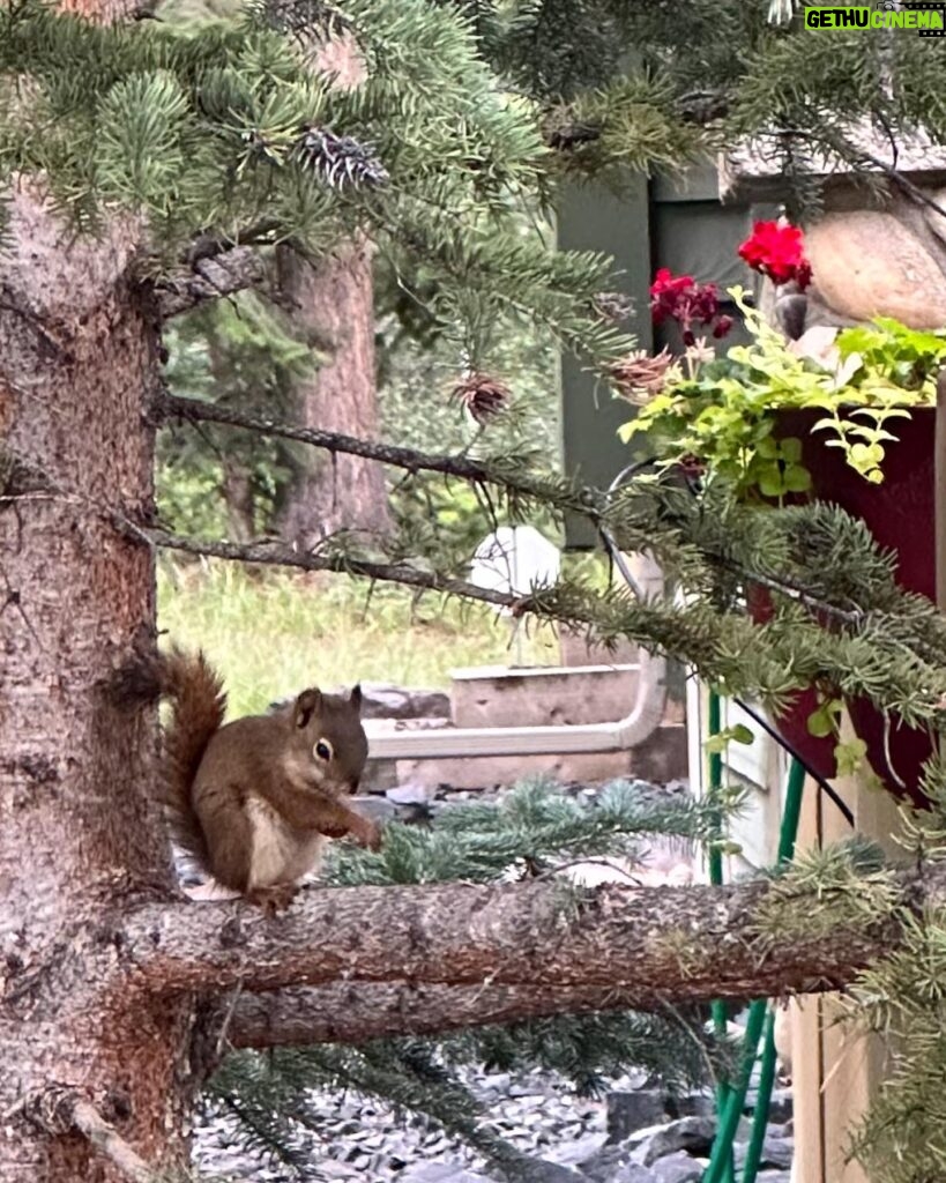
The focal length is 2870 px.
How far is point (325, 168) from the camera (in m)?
1.828
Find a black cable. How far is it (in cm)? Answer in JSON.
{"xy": [740, 702], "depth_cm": 212.7}
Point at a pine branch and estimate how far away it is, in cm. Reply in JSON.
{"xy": [541, 940], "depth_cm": 204.0}
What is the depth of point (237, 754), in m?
2.390
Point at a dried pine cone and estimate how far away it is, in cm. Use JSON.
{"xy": [341, 158], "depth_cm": 182.6}
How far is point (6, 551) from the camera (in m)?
2.156
